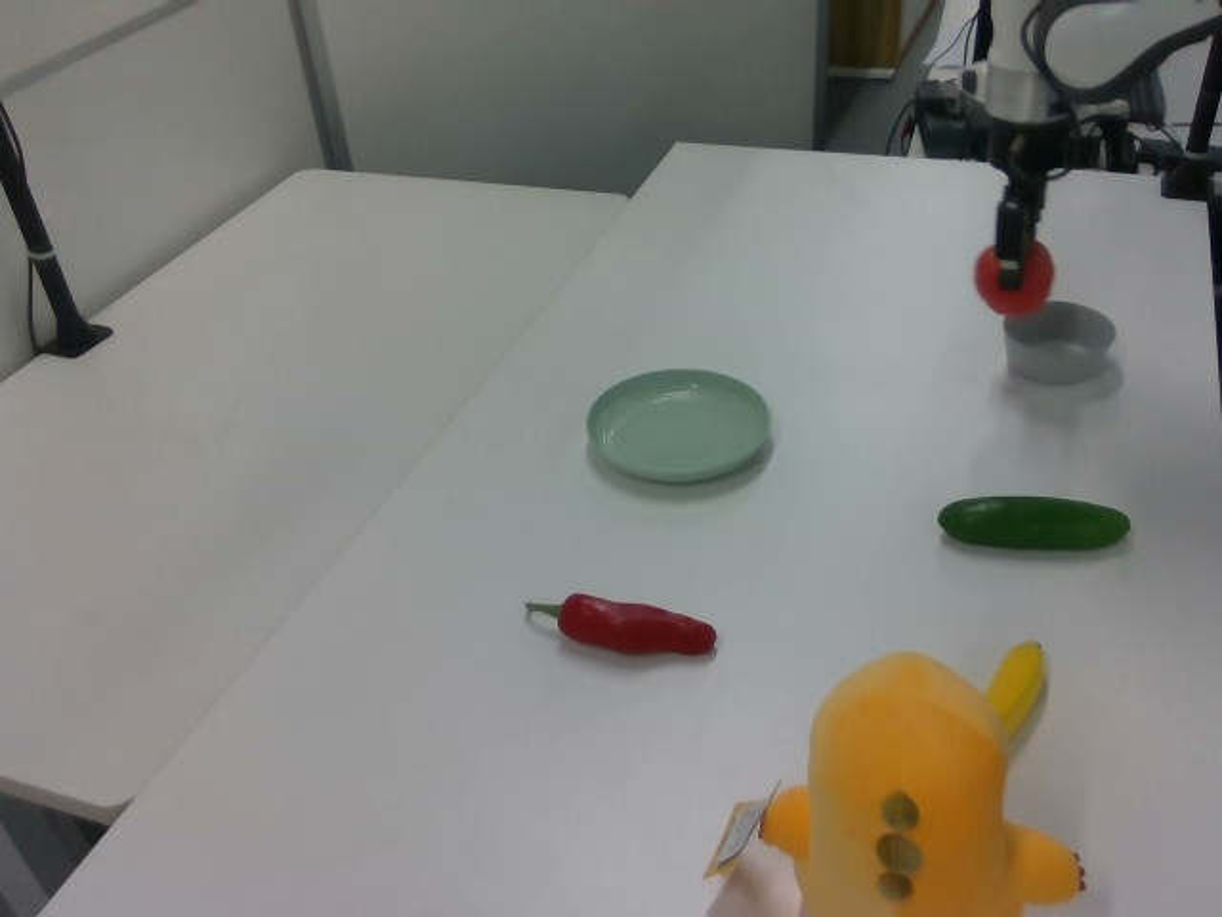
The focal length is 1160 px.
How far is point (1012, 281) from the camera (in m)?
1.195
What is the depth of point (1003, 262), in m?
1.188
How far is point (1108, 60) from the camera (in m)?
0.940
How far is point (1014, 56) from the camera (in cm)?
107.4
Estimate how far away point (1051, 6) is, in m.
0.967
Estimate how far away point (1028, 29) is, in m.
1.052
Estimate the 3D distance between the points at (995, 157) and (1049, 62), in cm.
18.1
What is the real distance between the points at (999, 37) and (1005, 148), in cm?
10.5
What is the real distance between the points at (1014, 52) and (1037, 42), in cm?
9.4
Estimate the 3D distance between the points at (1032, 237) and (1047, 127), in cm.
15.2
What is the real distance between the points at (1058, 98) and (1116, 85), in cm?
13.3
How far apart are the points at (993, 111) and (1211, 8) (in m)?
0.246
